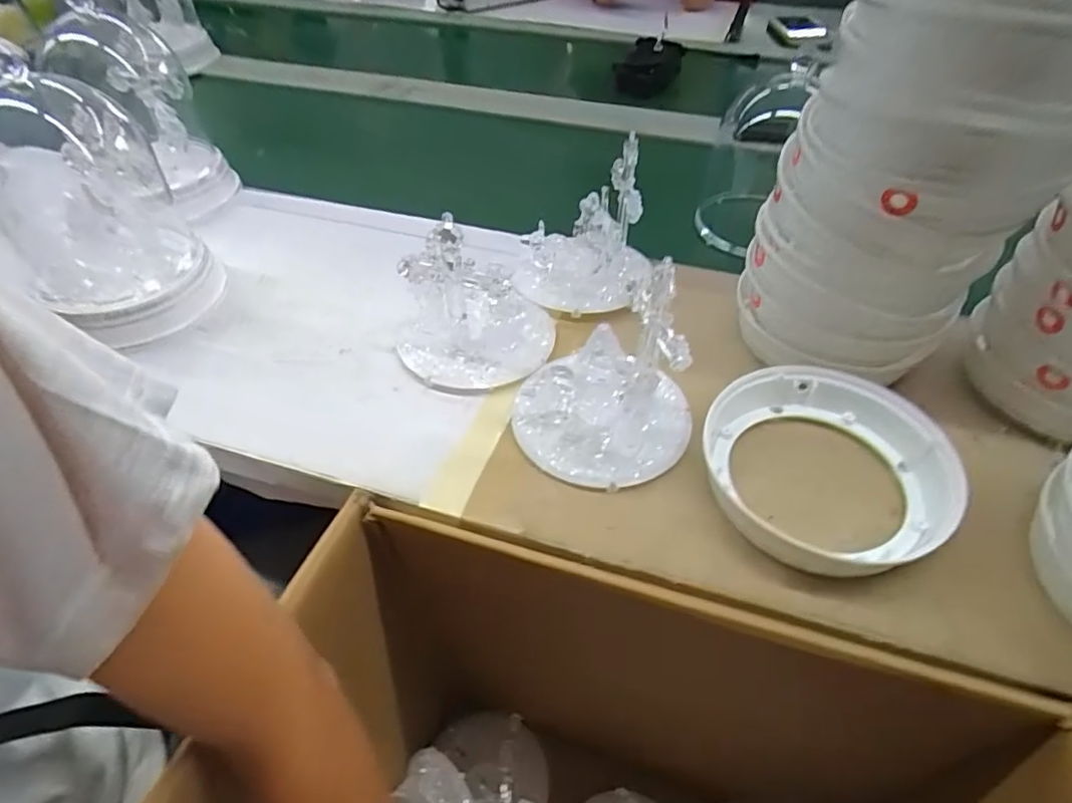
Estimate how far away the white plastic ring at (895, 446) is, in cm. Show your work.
Endpoints: (707, 471), (965, 471)
Actual size ≈ 17.0 cm
Size in pixels = 965 − 707 = 258 px
Focal length ≈ 620 px
Distance from the camera = focal length × actual size / size in pixels = 620 × 17.0 / 258 = 40.9 cm
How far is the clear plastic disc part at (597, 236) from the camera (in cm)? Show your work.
Endpoints: (513, 279), (638, 156)
Actual size ≈ 15.5 cm
Size in pixels = √((638 − 513)² + (279 − 156)²) = 175 px
Distance from the camera = focal length × actual size / size in pixels = 620 × 15.5 / 175 = 54.9 cm
